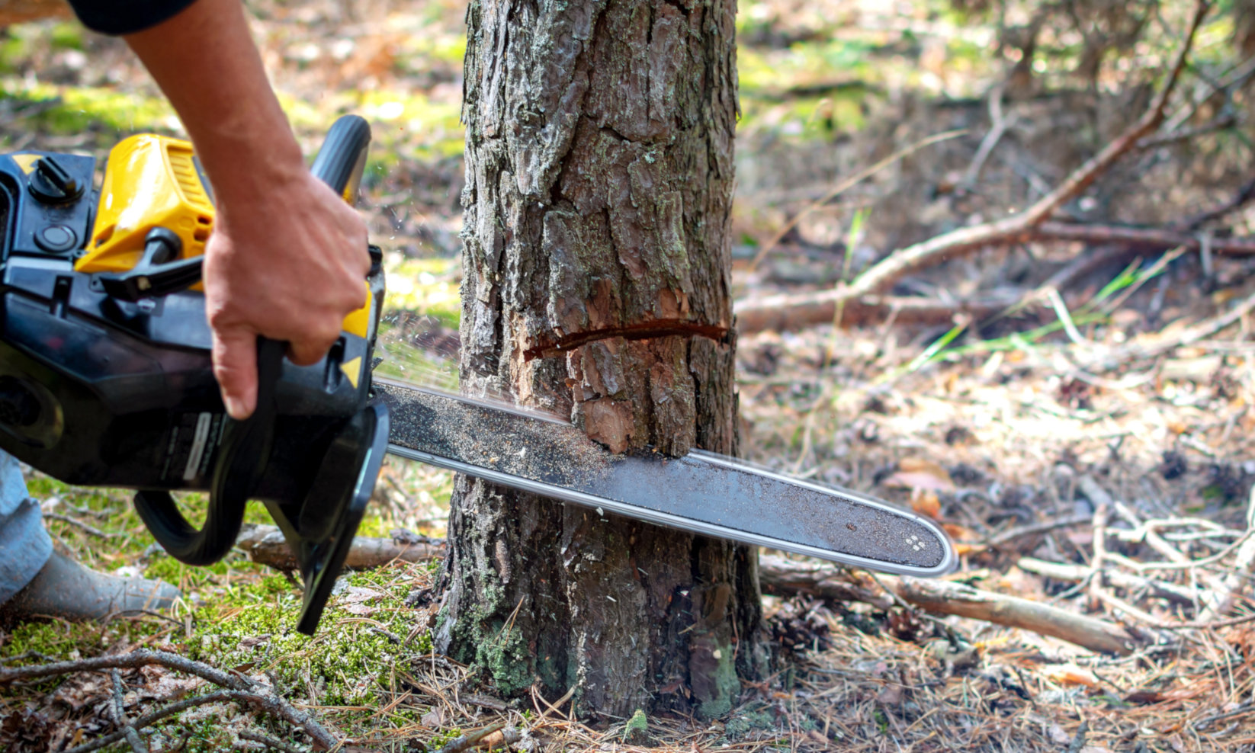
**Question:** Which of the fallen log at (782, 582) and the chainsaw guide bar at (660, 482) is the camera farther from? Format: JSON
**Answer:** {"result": "fallen log"}

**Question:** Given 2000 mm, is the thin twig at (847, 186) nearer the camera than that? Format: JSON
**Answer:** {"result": true}

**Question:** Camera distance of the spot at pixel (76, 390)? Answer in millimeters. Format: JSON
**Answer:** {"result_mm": 462}

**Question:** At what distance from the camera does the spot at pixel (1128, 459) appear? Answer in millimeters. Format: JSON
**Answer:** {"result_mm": 1048}

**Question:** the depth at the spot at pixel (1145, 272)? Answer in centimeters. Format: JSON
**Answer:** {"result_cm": 140.8}

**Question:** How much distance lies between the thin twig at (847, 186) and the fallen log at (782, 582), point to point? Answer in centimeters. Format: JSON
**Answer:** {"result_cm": 44.2}

